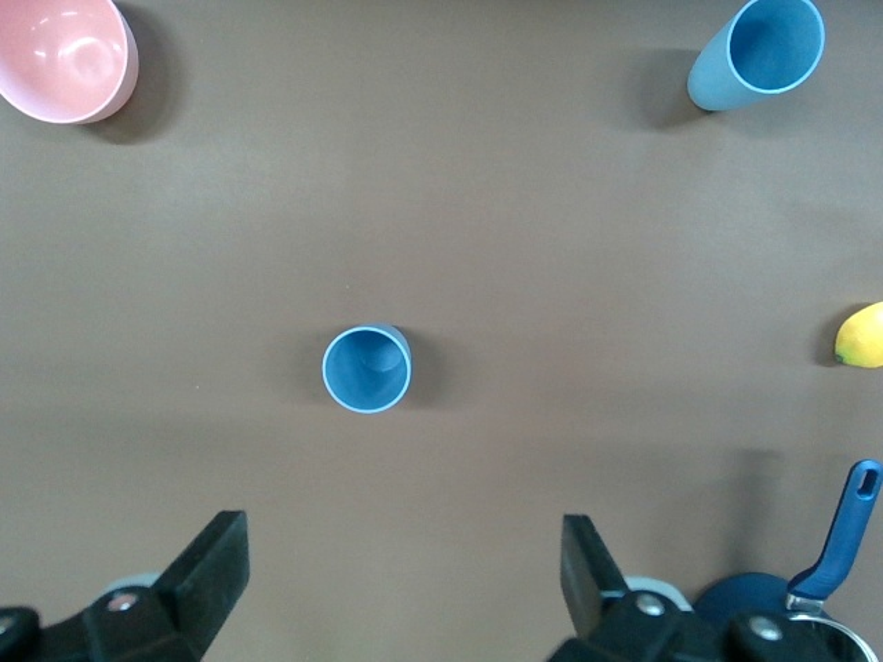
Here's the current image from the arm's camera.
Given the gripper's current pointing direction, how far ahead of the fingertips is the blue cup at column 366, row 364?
Counting only the direction the gripper points, the blue cup at column 366, row 364 is ahead of the jaw tips by 16.0 inches.
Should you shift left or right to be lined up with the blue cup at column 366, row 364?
The blue cup at column 366, row 364 lies to the gripper's left.
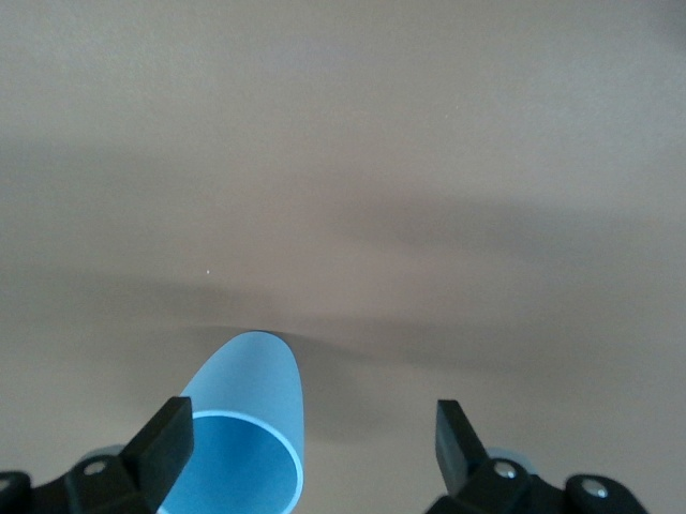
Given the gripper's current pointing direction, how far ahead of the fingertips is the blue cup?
Counting only the direction the gripper points, the blue cup is ahead of the jaw tips by 2.9 inches.
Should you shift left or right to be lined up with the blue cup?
The blue cup lies to the gripper's left.
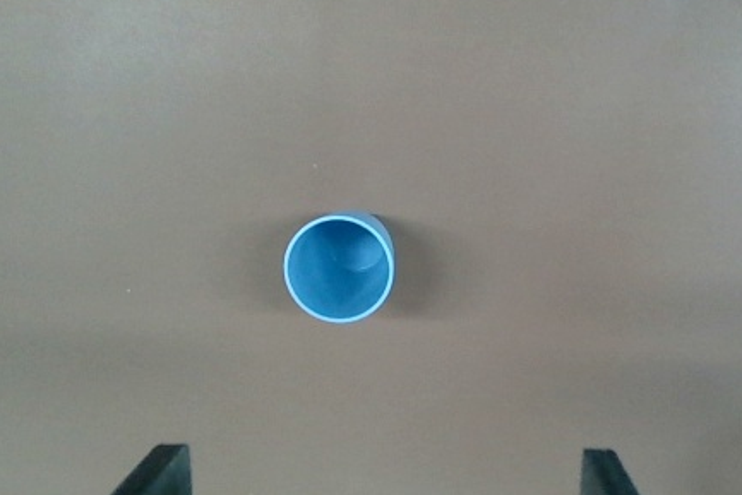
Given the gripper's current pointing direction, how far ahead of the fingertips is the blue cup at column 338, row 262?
Counting only the direction the gripper points, the blue cup at column 338, row 262 is ahead of the jaw tips by 16.1 inches.
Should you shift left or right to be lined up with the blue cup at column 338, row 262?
The blue cup at column 338, row 262 lies to the gripper's left.
